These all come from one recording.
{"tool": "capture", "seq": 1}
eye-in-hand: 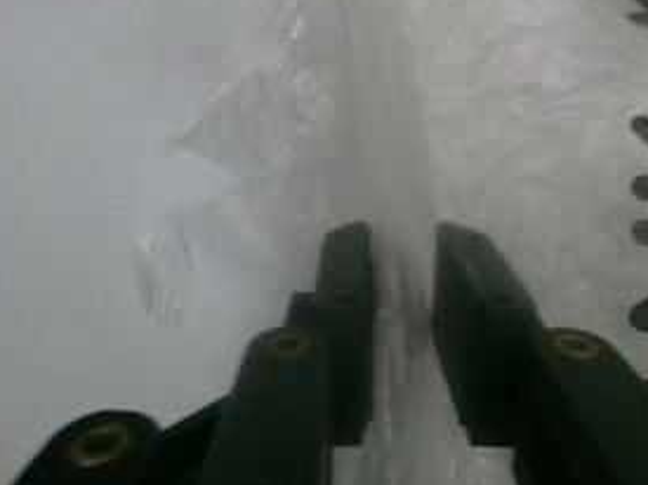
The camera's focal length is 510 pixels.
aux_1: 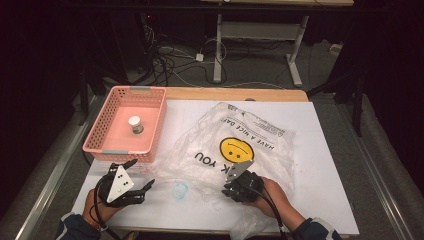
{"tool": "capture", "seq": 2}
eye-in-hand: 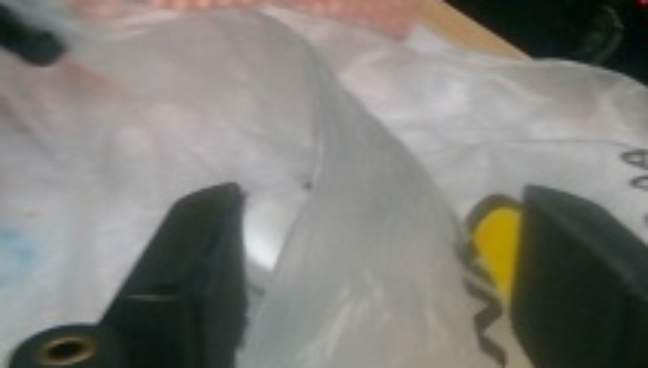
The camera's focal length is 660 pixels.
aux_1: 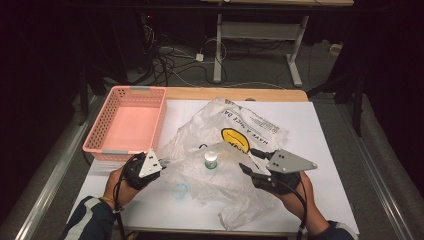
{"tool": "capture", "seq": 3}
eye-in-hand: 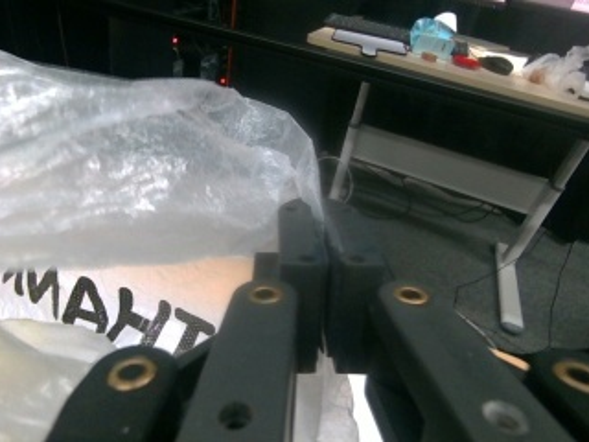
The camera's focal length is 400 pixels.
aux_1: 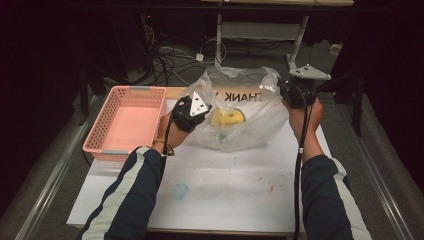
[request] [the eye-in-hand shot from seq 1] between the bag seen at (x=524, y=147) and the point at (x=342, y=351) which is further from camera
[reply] the bag seen at (x=524, y=147)
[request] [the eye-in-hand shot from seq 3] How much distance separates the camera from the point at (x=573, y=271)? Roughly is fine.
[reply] approx. 174 cm
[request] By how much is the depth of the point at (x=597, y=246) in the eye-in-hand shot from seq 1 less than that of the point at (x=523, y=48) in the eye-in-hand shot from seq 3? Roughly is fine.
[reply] 120 cm
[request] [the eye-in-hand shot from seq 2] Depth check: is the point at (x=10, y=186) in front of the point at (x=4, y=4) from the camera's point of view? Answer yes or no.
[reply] no
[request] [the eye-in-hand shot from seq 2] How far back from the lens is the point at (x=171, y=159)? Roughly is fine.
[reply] approx. 36 cm
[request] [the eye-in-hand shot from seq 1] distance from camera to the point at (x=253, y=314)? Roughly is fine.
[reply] approx. 12 cm
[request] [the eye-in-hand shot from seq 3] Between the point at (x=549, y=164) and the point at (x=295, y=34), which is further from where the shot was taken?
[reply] the point at (x=295, y=34)
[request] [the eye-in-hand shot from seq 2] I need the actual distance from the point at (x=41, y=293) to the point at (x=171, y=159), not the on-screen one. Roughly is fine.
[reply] approx. 11 cm
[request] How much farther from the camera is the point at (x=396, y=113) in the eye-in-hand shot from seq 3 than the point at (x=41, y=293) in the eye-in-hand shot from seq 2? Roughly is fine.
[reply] 124 cm
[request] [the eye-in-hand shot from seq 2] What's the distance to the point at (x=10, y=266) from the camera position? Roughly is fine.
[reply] approx. 28 cm
